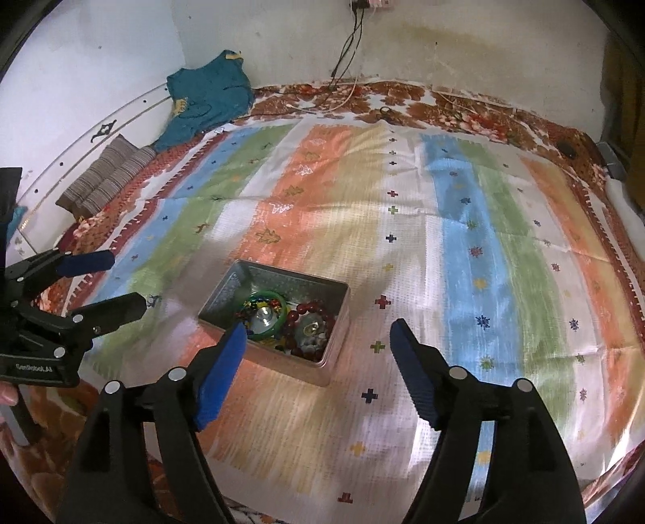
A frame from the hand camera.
depth from camera for pixel column 295, row 379
A. 24.5 cm
B. 52.5 cm
C. 112.4 cm
D. 240.8 cm
-> A
depth from camera for the open metal tin seen at column 226, row 288
A. 54.5 cm
B. 27.1 cm
-> B
depth from camera for pixel column 251, row 426
A. 20.6 cm
B. 9.7 cm
-> A
depth from camera for pixel column 209, row 404
A. 10.4 cm
B. 6.8 cm
C. 15.9 cm
-> B
depth from camera for pixel column 404, row 247
A. 23.7 cm
B. 16.1 cm
C. 35.0 cm
-> C
depth from camera for pixel column 494, row 378
A. 21.6 cm
B. 39.2 cm
-> A
